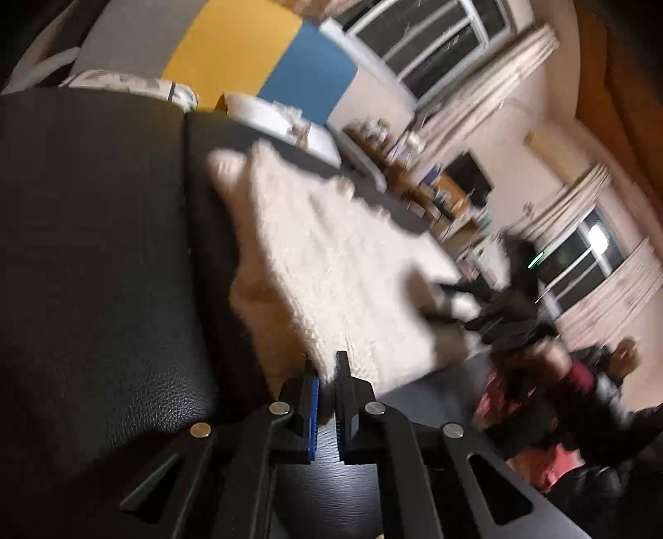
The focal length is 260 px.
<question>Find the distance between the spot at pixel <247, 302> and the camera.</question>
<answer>14.7 cm.</answer>
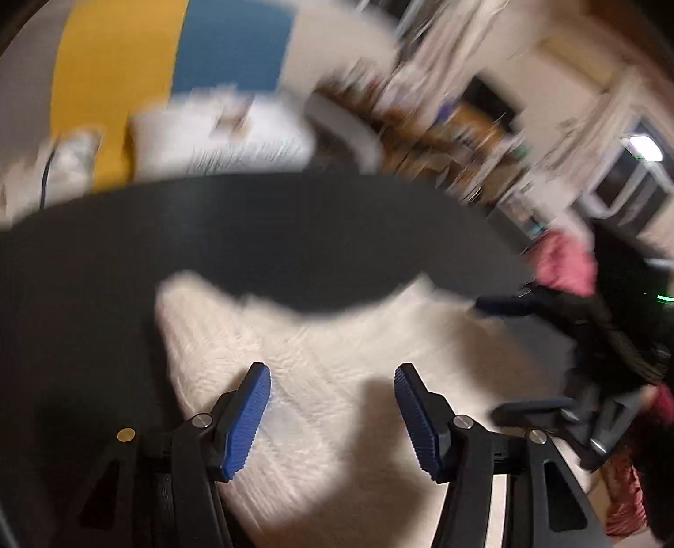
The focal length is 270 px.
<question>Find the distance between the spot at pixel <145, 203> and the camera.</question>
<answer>23.5 cm.</answer>
